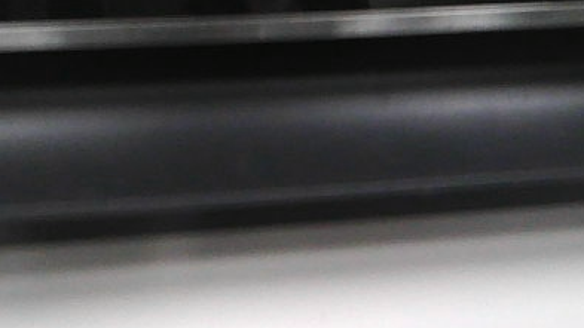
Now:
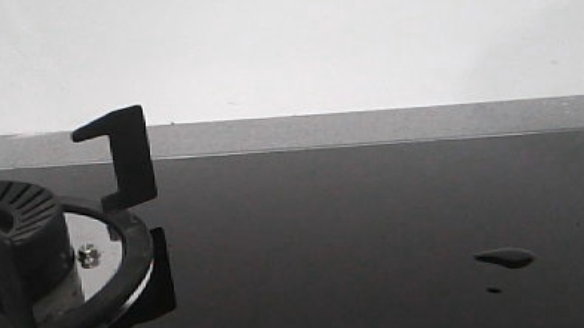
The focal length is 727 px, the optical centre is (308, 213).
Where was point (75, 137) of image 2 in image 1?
out of view
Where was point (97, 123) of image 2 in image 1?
out of view
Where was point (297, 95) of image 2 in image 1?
out of view
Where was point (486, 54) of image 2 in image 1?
out of view
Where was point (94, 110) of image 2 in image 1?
out of view
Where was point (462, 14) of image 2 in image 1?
out of view
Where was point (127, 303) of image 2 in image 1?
out of view
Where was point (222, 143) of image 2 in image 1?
out of view
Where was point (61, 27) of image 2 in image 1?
out of view
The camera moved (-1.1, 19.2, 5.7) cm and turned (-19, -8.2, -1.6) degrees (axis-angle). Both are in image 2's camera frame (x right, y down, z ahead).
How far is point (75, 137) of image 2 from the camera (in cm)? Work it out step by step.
Same point in image 1: out of view, so can't triangulate
Depth ≈ 33.9 cm
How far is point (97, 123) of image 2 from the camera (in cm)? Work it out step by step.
Same point in image 1: out of view, so can't triangulate
Depth ≈ 34.4 cm
